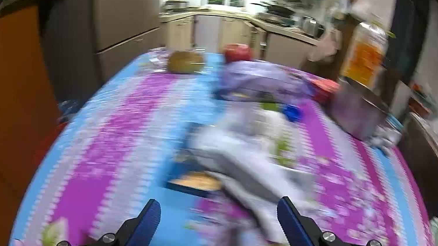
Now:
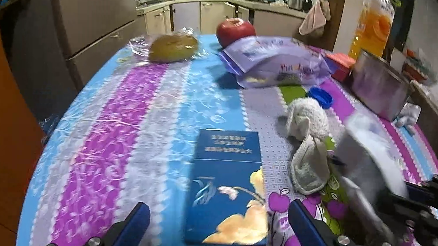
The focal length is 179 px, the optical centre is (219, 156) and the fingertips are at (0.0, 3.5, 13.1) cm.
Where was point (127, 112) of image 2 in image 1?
[139, 106]
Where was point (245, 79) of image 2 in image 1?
[232, 93]
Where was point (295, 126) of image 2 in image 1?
[251, 127]
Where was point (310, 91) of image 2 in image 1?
[286, 108]
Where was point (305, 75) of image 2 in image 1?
[283, 95]
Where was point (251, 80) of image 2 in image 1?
[237, 95]
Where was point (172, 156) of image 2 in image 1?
[165, 139]
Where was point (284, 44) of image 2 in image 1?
[270, 68]
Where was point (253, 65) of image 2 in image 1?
[238, 84]
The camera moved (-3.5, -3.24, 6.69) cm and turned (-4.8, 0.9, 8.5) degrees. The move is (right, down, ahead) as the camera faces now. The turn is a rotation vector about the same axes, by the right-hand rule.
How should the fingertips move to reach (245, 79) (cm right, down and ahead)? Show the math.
Same point in image 1: (232, 93)
Lens distortion: too large to triangulate
Depth by eye ≈ 21.9 cm
Right of the camera ≈ 3.4 cm
Down from the camera ≈ -10.1 cm
From the fingertips = (right, down, depth) − fingertips = (3.4, -10.1, 21.9) − (0.0, 3.5, 13.1) = (3.4, -13.6, 8.8) cm
Between the fingers? no
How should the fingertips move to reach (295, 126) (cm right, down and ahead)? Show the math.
Same point in image 1: (251, 127)
Lens distortion: too large to triangulate
Depth by eye ≈ 16.3 cm
Right of the camera ≈ 7.4 cm
Down from the camera ≈ -3.0 cm
From the fingertips = (right, down, depth) − fingertips = (7.4, -3.0, 16.3) − (0.0, 3.5, 13.1) = (7.4, -6.5, 3.2) cm
Between the fingers? no
